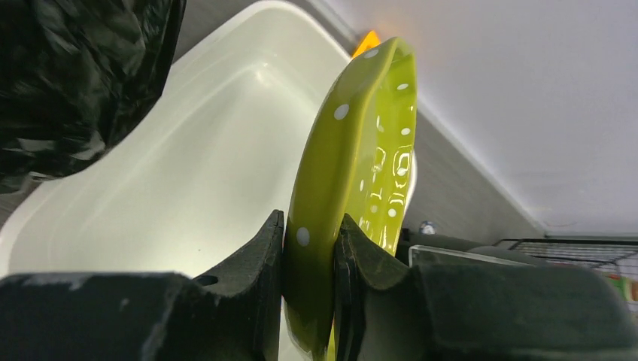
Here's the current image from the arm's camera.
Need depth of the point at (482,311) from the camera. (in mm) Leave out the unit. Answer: 32
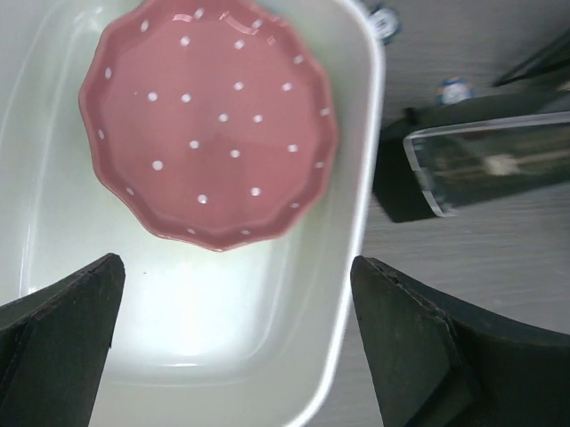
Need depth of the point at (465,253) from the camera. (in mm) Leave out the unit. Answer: 440
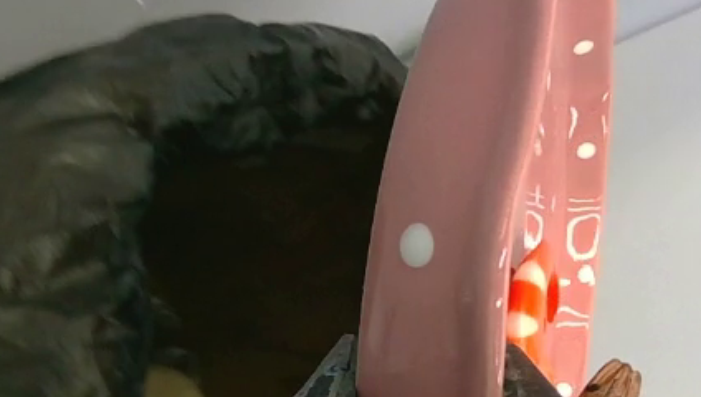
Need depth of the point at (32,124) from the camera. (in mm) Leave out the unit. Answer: 205
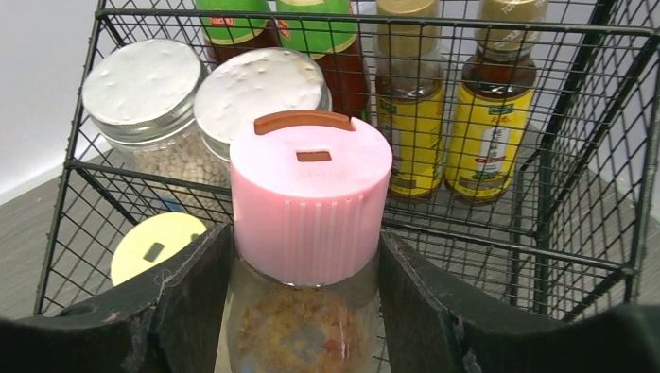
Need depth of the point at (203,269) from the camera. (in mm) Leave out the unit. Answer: 110
